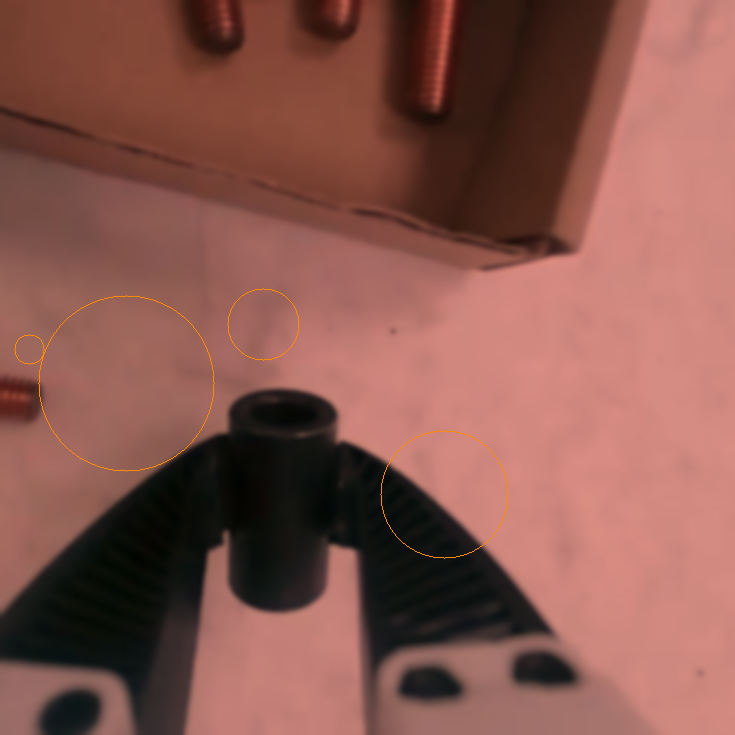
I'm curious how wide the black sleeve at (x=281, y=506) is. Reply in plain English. That'd be about 21 mm.
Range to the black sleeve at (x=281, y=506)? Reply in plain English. Estimated at 123 mm.
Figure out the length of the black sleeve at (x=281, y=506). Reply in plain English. It comes to about 41 mm.
